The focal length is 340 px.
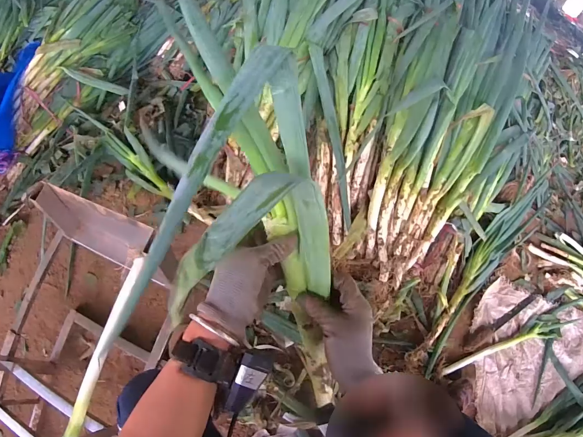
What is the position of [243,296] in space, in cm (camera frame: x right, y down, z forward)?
(-4.8, 7.7, 33.1)

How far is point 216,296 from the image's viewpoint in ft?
1.08

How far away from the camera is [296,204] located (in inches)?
14.46

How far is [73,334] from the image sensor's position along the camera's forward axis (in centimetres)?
68.3

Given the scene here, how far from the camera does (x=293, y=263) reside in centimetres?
38.3

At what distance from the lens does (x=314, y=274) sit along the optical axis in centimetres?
38.4

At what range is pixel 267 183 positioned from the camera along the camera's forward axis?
298mm

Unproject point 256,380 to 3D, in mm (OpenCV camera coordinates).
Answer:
(-37, 160, 308)

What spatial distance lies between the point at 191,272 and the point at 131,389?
7.36 inches

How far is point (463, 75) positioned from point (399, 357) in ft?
2.50

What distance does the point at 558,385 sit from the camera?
88.3 cm

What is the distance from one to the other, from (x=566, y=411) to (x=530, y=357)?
1.071 feet

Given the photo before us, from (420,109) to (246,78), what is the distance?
0.50 meters

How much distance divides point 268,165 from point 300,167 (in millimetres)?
36

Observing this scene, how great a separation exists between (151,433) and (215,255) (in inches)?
6.91

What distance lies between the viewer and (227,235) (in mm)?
275

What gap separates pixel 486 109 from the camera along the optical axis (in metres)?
0.74

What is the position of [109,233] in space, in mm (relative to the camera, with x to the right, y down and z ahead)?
(-338, 18, 562)
